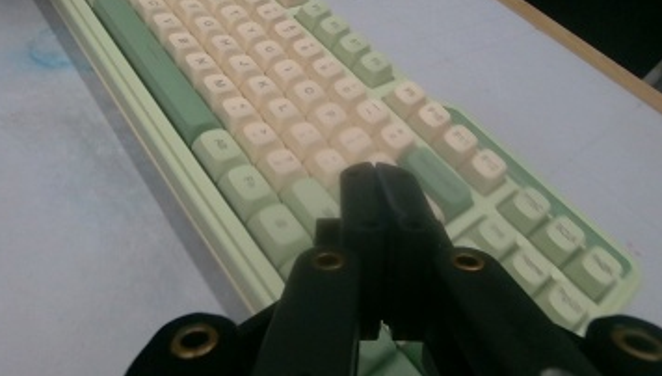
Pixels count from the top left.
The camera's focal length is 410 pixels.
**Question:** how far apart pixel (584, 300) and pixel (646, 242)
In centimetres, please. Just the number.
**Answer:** 12.4

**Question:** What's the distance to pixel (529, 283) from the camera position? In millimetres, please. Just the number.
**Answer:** 161

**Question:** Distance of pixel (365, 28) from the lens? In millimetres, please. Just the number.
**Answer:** 324

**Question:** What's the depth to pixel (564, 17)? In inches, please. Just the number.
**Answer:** 63.1

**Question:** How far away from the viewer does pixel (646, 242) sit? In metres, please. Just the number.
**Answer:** 0.243

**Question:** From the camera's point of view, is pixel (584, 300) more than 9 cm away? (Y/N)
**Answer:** Y

